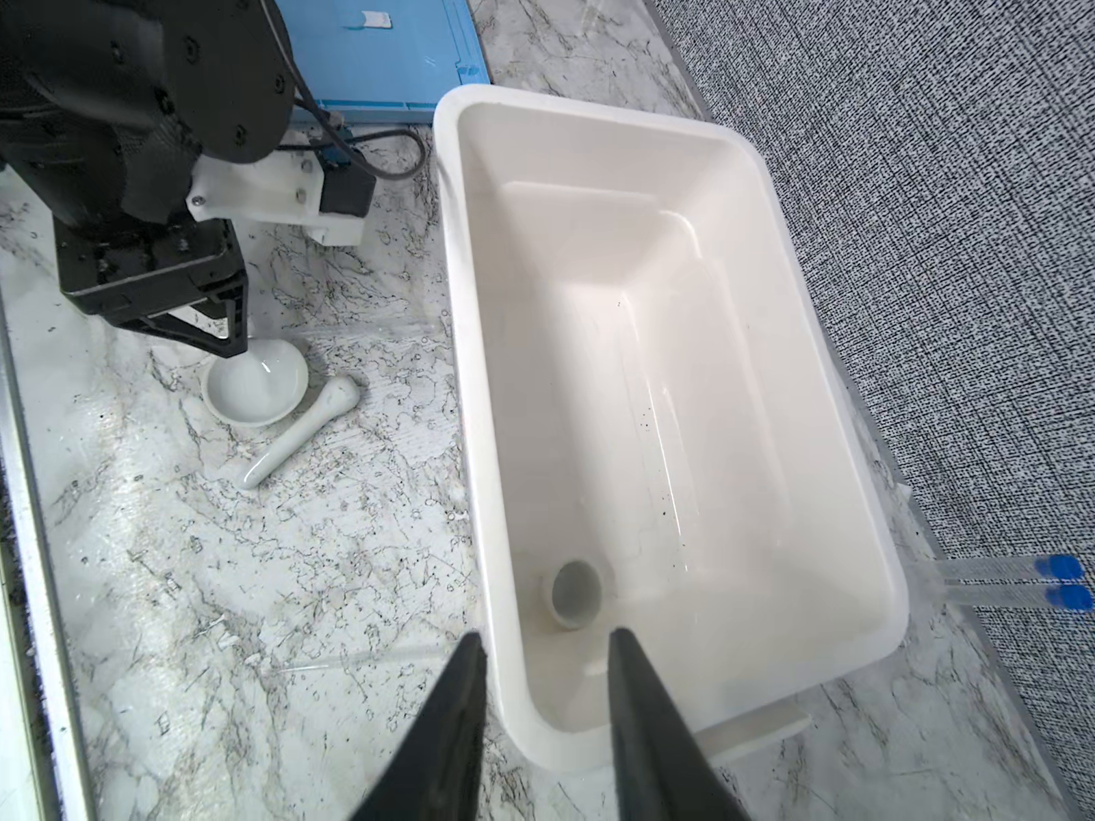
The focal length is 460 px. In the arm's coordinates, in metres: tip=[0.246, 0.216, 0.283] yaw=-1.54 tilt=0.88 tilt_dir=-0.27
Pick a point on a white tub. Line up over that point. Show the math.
White tub: pixel (623, 341)
Where the gripper would land: (420, 603)
Error right in the image ≈ 0.177 m
Error up in the image ≈ 0.224 m
Image right, in the arm's axes = (cos(yaw), sin(yaw)) = (cos(-1.54), sin(-1.54)) = (0.031, -1.000)
Image up, in the arm's axes = (-sin(yaw), cos(yaw)) = (1.000, 0.031)
Move = error right * image right + error up * image up = 0.177 * (0.031, -1.000) + 0.224 * (1.000, 0.031) = (0.229, -0.170) m
Target = tip + move = (0.246, 0.216) + (0.229, -0.170) = (0.475, 0.046) m
Length of the move = sqrt(0.229^2 + (-0.170)^2) = 0.285 m
Lined up already (within 0.02 m)? 0.285 >= 0.02, so no
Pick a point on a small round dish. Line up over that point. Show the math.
Small round dish: pixel (577, 594)
Where the gripper would land: (420, 603)
Error right in the image ≈ 0.108 m
Error up in the image ≈ 0.005 m
Image right, in the arm's axes = (cos(yaw), sin(yaw)) = (cos(-1.54), sin(-1.54)) = (0.031, -1.000)
Image up, in the arm's axes = (-sin(yaw), cos(yaw)) = (1.000, 0.031)
Move = error right * image right + error up * image up = 0.108 * (0.031, -1.000) + 0.005 * (1.000, 0.031) = (0.008, -0.108) m
Target = tip + move = (0.246, 0.216) + (0.008, -0.108) = (0.254, 0.108) m
Length of the move = sqrt(0.008^2 + (-0.108)^2) = 0.108 m
Lined up already (within 0.02 m)? 0.108 >= 0.02, so no
